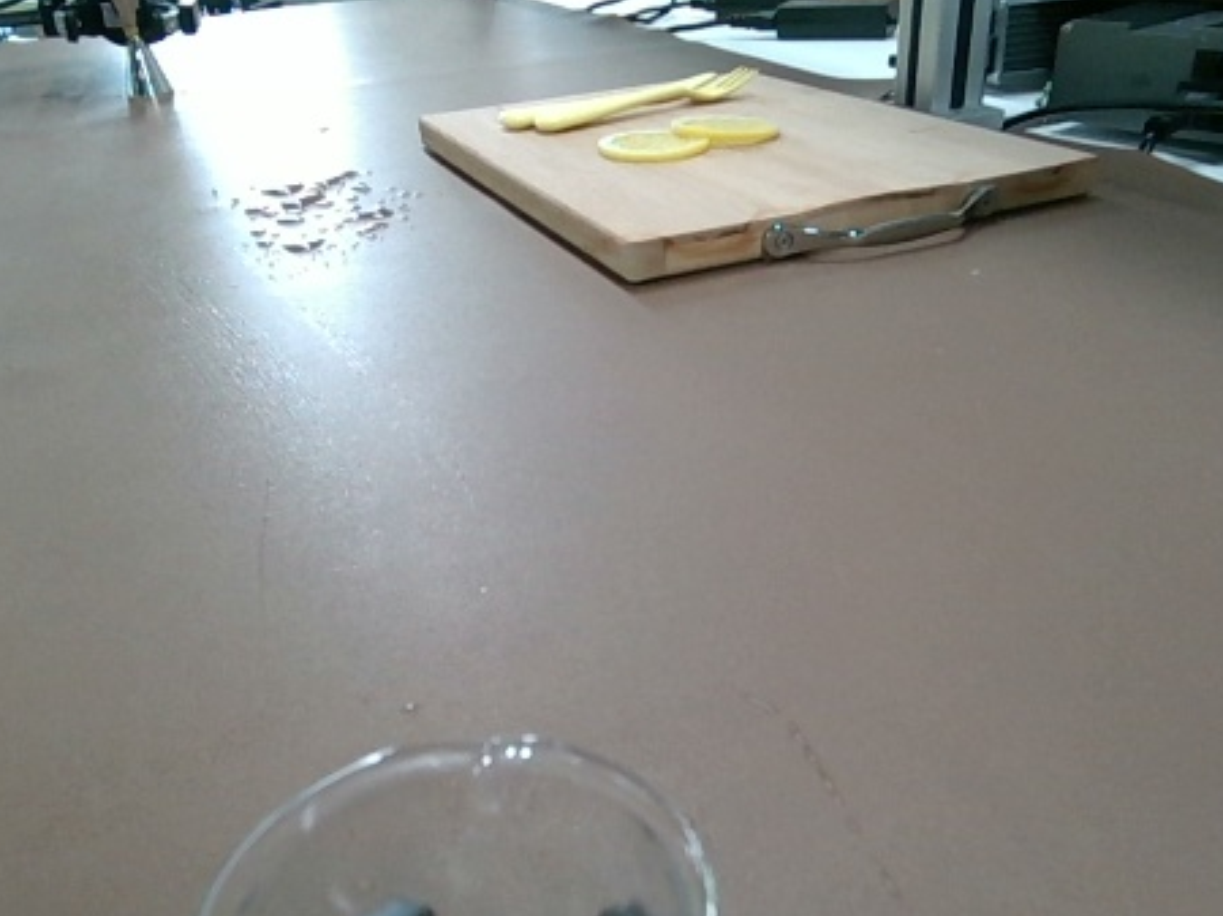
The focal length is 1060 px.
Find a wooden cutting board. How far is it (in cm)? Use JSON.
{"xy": [849, 159], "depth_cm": 50.4}
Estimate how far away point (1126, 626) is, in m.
0.223
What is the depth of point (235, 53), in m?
1.160
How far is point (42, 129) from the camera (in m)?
0.839
